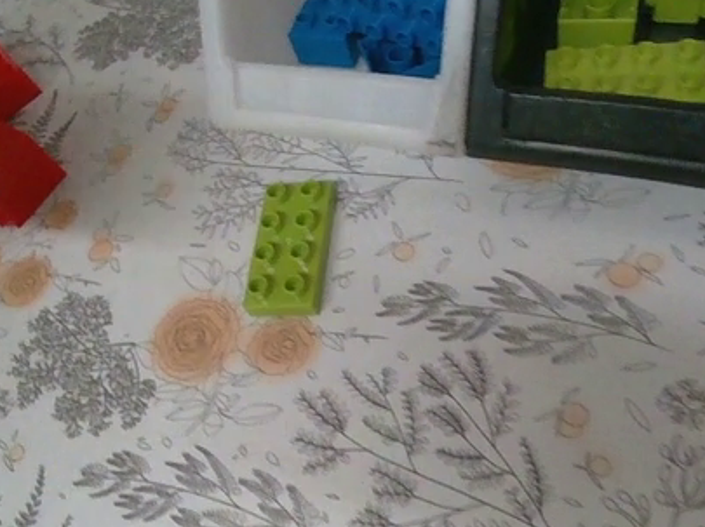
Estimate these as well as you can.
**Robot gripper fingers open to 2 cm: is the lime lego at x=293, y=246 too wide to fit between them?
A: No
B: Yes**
B

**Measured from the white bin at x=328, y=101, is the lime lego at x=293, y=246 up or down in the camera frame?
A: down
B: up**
A

